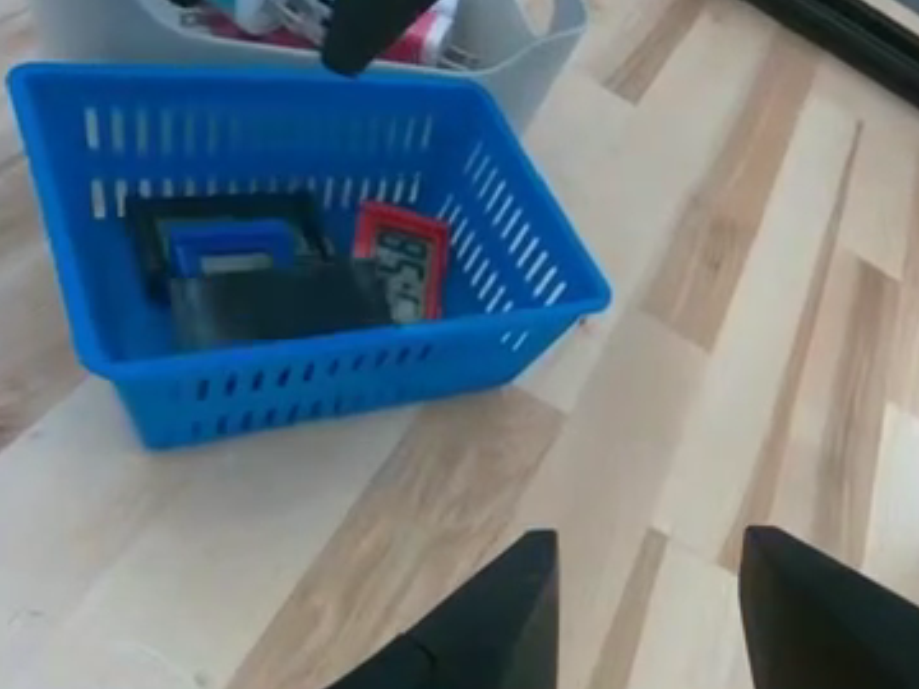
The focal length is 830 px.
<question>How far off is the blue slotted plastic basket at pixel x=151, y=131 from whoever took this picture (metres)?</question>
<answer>0.260 metres</answer>
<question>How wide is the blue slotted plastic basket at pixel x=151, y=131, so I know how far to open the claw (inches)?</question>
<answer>6.0 inches</answer>
